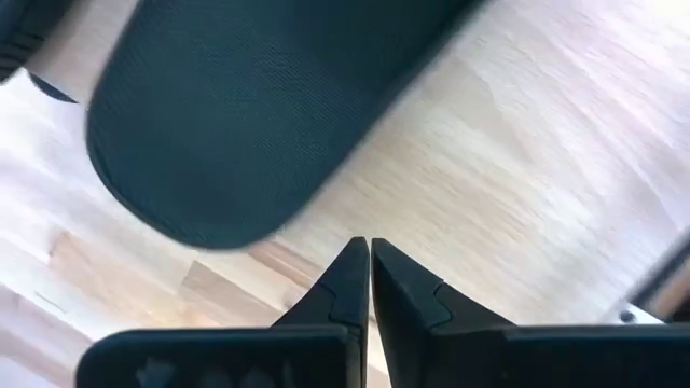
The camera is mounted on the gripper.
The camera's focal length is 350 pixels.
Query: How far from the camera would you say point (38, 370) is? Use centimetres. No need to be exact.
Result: 36 centimetres
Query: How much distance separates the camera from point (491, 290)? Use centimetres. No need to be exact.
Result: 14 centimetres
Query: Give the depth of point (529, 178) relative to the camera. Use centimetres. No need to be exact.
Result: 13 centimetres
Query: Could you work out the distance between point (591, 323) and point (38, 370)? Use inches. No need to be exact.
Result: 19 inches
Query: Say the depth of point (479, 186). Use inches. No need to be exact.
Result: 5 inches
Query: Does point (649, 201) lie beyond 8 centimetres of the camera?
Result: yes
